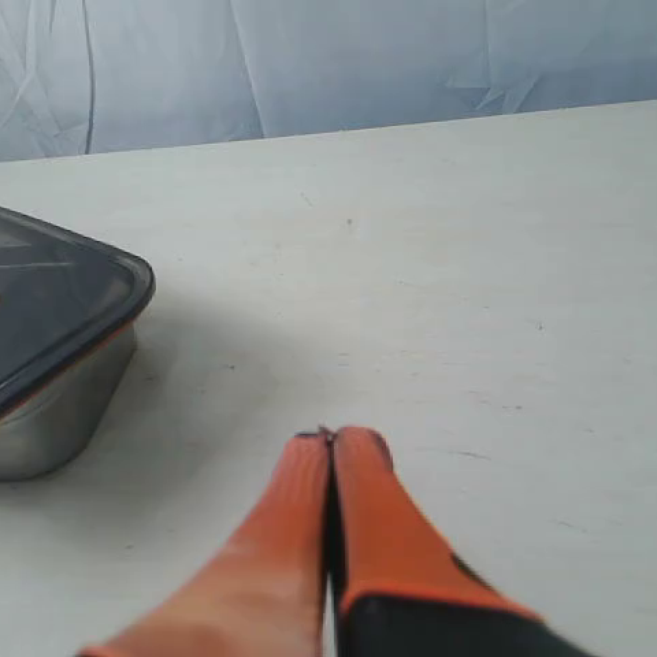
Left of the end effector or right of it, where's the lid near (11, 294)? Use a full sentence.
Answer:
The lid near (11, 294) lies to the gripper's left.
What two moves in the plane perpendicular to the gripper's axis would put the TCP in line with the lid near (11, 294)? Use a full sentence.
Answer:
You'd move 6.7 in to the left and 2.1 in down.
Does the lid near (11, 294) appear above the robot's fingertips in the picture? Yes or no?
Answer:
Yes.
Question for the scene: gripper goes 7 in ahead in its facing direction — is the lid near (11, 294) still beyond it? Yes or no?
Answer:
yes
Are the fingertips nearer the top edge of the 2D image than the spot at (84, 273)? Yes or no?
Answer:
No.
